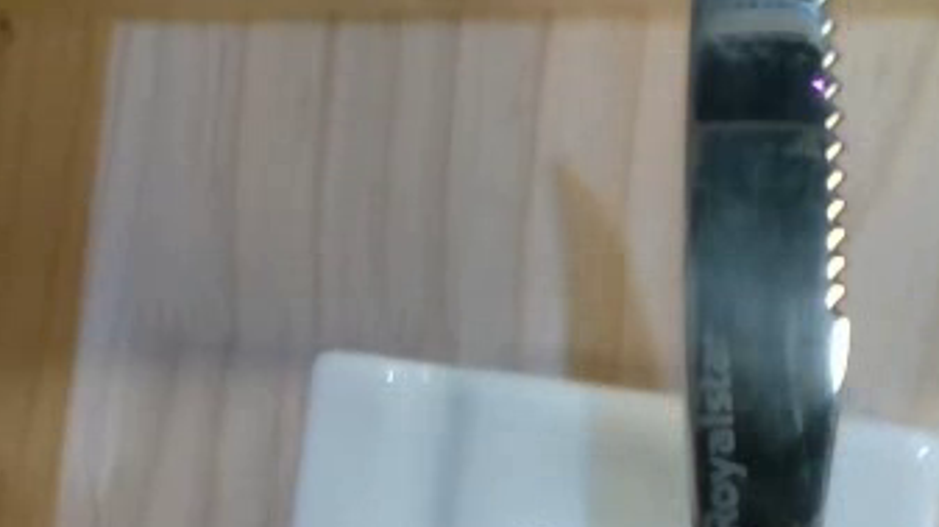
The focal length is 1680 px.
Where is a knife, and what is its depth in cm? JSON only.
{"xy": [764, 204], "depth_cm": 15.8}
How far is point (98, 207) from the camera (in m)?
0.32
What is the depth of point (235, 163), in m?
0.32
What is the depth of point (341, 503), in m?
0.28
